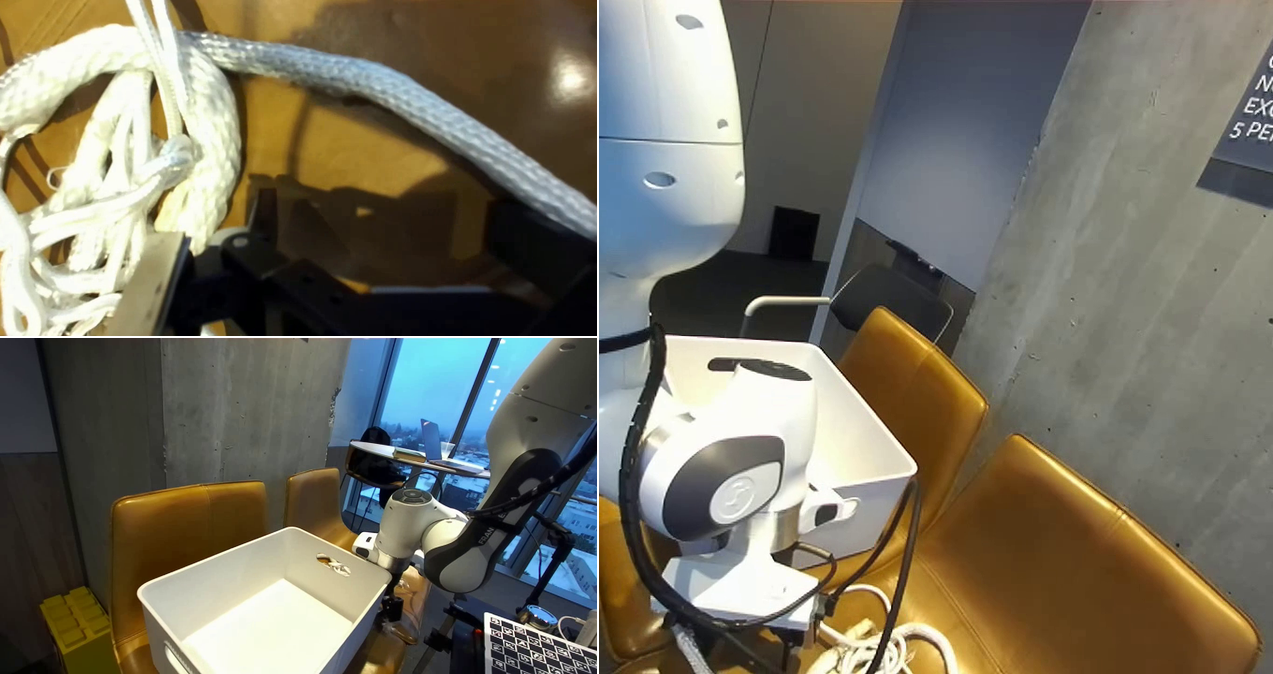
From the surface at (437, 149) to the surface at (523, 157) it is 3.1 centimetres.
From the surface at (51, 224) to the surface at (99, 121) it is 4.9 centimetres.
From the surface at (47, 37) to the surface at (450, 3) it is 18.0 centimetres.
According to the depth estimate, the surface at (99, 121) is 17.7 centimetres from the camera.
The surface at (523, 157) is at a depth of 13.2 centimetres.
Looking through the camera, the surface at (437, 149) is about 15.4 centimetres away.
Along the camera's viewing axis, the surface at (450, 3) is 14.5 centimetres out.
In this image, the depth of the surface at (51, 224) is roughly 17.6 centimetres.
